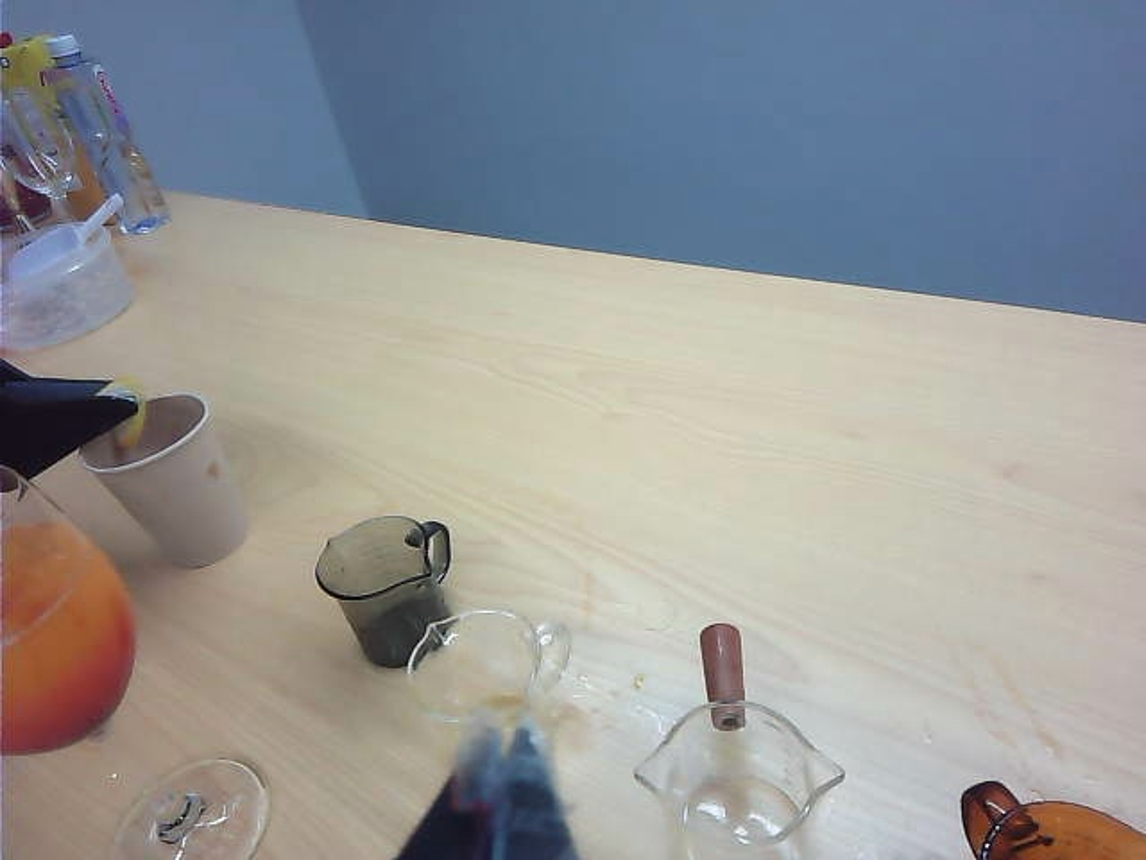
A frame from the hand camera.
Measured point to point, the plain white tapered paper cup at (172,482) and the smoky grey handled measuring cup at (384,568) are 14.8 cm apart.
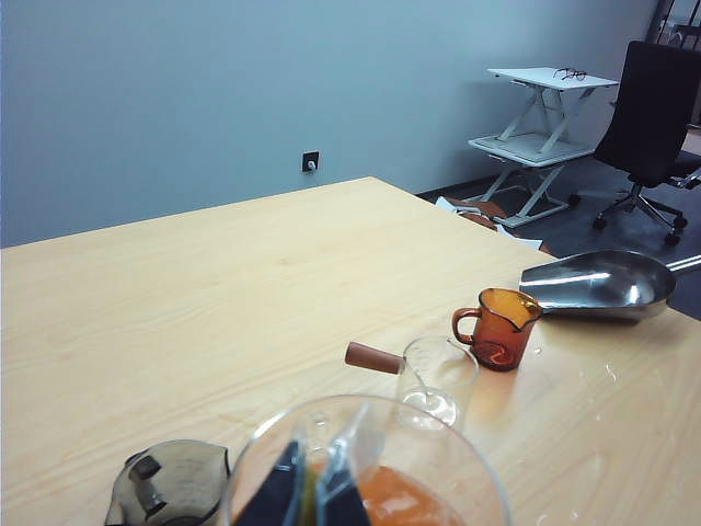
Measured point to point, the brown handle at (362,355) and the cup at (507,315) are 14.8 cm apart.
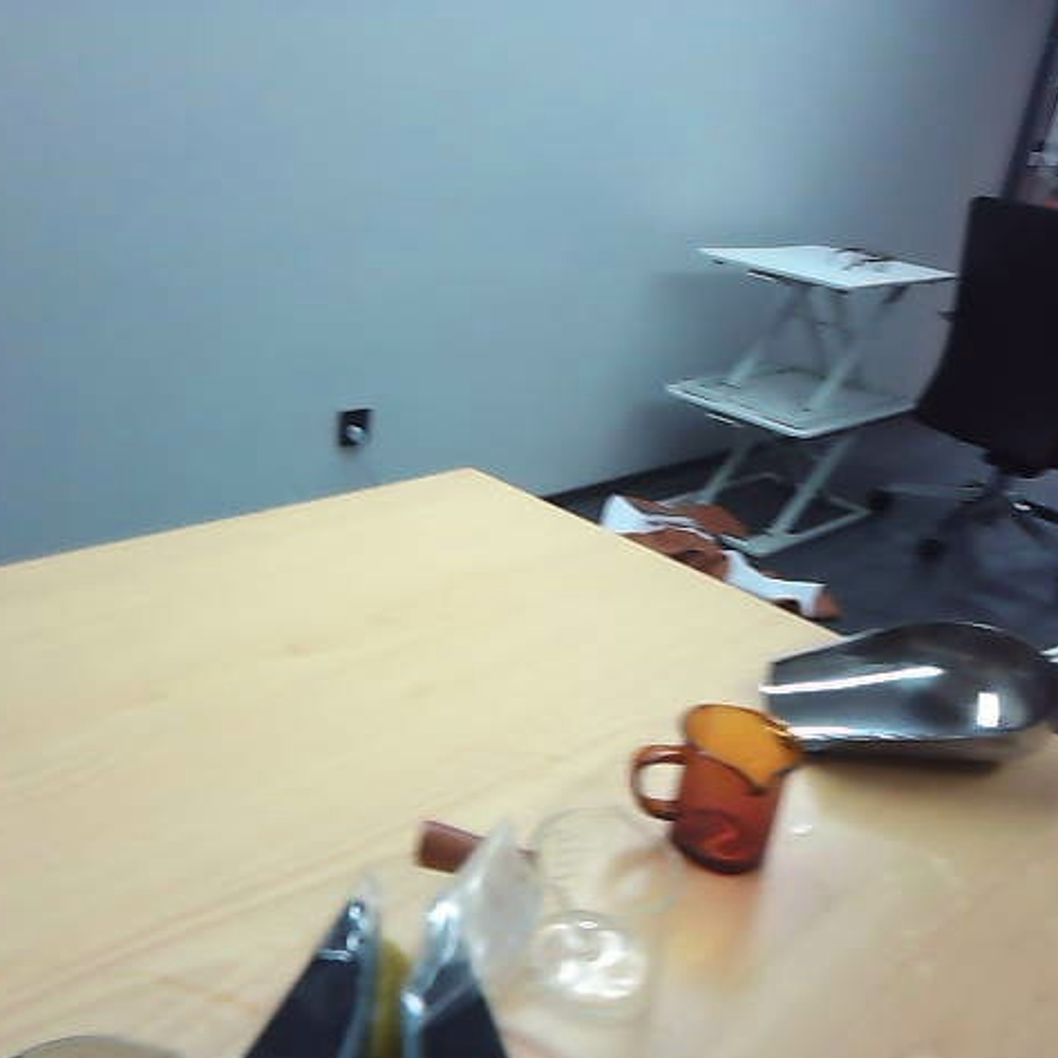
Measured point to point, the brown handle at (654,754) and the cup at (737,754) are 3.8 cm apart.
